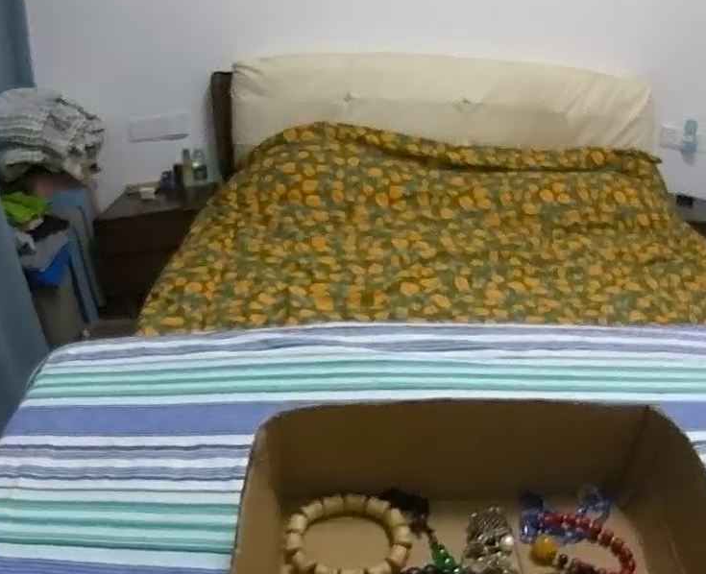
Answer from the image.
[request] What is the depth value of point (197, 248) in m? Round it.
[reply] 1.7 m
[request] Measure the straight-line distance from point (228, 42) to point (615, 100). (Unit: m) Round it.
[reply] 1.5 m
[request] What's farther from the viewpoint: point (482, 449) or point (191, 237)?
[reply] point (191, 237)
[request] How far away from the viewer does point (530, 573) sit in m? Round it.
[reply] 0.4 m
